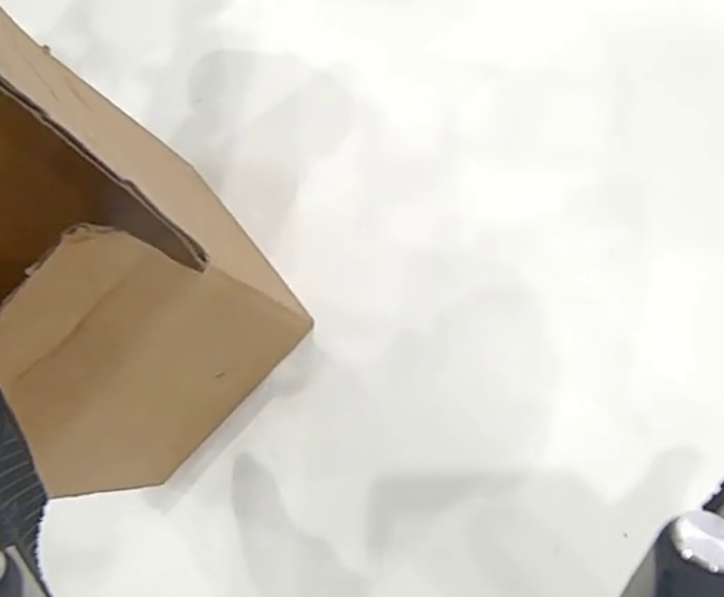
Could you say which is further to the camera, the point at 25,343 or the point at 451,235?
the point at 451,235

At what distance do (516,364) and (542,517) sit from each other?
0.048 metres

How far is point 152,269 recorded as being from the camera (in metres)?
0.150

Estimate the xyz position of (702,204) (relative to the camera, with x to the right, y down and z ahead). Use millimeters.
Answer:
(105, -29, 206)

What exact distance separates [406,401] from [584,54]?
0.427ft

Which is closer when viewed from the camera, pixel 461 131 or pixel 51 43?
pixel 461 131

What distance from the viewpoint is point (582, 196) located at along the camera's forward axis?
0.216 m

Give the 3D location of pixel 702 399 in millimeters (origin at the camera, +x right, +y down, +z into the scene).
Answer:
(101, 30, 195)

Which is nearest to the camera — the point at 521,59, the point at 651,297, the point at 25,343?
the point at 25,343

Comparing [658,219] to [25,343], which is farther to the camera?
[658,219]

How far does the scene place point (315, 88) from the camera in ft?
0.811

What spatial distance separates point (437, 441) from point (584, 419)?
0.046 m

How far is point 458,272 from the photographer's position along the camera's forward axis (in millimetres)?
221

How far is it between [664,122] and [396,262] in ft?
0.320

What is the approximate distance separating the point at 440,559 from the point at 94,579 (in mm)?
126

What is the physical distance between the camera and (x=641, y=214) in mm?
210

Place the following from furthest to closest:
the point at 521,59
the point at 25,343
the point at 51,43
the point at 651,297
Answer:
the point at 51,43 → the point at 521,59 → the point at 651,297 → the point at 25,343

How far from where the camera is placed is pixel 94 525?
23.6 centimetres

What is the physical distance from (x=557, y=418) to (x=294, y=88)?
0.150 meters

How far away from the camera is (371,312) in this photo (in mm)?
226

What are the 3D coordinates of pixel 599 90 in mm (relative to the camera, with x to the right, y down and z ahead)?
(76, -68, 221)

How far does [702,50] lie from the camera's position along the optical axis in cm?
21.5

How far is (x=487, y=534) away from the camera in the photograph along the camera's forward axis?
0.666 ft
